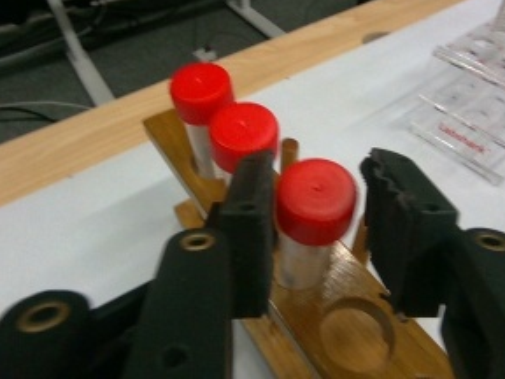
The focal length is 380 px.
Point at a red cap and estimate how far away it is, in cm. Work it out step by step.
Pixel: (314, 197)
Opposite edges: (315, 160), (315, 244)
Apparent size = 244 - 160 = 84 px
True size ≈ 1.9 cm
Distance from the camera = focal length · true size / apparent size = 380 · 1.9 / 84 = 8.6 cm
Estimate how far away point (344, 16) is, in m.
0.49
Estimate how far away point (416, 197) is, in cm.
7.4
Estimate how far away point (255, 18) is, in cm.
169.1
